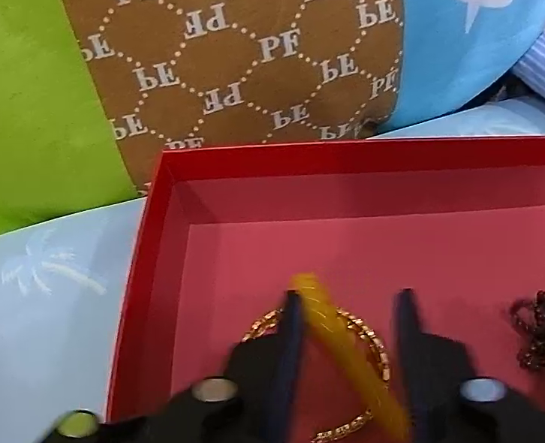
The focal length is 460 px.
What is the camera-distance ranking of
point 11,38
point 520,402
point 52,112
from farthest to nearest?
point 52,112 → point 11,38 → point 520,402

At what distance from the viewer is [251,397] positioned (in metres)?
0.083

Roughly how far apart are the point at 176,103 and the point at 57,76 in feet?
0.179

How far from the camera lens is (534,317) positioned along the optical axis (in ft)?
0.562

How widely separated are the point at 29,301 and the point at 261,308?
115mm

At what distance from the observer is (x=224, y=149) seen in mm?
188

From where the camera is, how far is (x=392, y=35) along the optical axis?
195mm

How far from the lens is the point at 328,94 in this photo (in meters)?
0.205

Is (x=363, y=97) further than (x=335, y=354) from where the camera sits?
Yes

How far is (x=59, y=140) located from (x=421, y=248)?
0.566 feet

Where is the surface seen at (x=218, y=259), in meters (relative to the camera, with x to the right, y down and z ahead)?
(-0.025, 0.017, 0.212)

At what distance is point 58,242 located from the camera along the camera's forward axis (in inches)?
8.42

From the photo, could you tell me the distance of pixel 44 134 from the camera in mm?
188

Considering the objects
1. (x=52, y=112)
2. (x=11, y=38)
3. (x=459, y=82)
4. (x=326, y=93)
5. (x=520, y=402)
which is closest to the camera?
(x=520, y=402)

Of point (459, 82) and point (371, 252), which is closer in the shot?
point (371, 252)

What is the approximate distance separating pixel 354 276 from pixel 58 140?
146mm

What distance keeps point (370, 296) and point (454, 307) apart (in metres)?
0.037

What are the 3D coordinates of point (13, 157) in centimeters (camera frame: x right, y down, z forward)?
(-12.3, -2.7, 19.1)

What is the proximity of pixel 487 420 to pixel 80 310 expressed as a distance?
7.31 inches

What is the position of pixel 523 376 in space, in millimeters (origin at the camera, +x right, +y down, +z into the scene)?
(98, 65, 160)

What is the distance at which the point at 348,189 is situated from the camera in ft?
0.662

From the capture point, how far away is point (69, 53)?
0.169 m

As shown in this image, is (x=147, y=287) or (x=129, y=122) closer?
(x=147, y=287)
